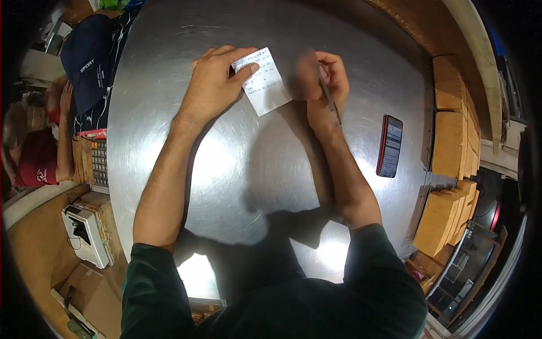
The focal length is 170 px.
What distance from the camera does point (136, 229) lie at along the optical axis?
0.705ft

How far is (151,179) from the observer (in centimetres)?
22.0

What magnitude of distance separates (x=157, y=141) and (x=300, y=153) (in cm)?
27.0

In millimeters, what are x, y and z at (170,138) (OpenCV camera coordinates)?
(-134, -45, 217)

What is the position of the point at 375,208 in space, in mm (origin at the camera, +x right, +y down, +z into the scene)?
(228, 79, 304)

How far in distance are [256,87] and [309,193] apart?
0.230 meters

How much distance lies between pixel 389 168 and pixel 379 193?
0.075 metres

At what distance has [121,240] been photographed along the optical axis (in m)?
0.272

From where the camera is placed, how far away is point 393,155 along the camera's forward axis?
36.8cm

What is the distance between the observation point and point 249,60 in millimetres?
254

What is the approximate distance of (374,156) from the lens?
37.1 cm

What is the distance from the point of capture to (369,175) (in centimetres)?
38.6

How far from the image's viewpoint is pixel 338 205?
0.345 m

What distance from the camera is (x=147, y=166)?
10.56 inches

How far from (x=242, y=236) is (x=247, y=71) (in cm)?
30.9

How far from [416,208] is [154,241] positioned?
782mm

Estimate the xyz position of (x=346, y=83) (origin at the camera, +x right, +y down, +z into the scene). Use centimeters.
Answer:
(13.2, -14.4, 23.9)

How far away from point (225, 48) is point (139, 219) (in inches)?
12.16
